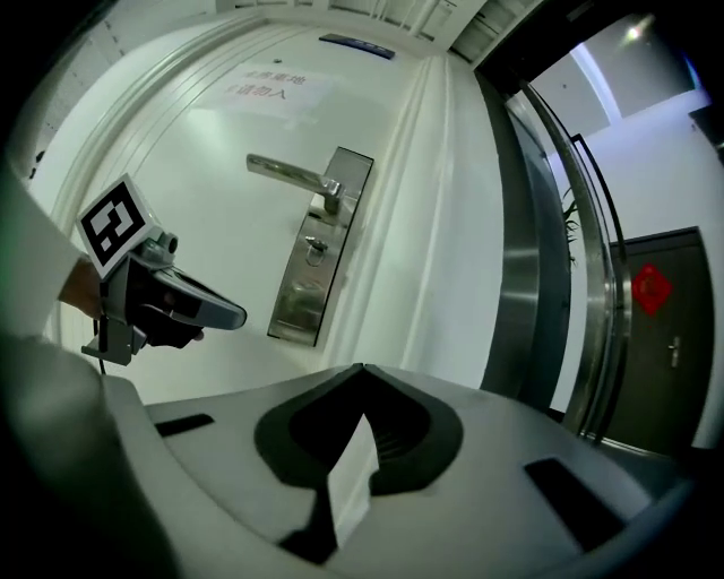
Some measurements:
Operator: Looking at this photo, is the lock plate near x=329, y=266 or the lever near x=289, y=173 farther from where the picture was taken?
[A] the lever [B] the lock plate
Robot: B
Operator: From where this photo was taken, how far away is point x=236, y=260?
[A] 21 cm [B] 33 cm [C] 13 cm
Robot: A
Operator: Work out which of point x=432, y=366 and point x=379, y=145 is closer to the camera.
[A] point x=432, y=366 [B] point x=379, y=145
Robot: A
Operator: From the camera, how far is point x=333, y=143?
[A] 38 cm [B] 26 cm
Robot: B
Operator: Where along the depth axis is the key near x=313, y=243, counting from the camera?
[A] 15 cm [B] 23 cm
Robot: B
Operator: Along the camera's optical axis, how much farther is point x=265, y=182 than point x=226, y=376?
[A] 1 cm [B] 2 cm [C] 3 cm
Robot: C
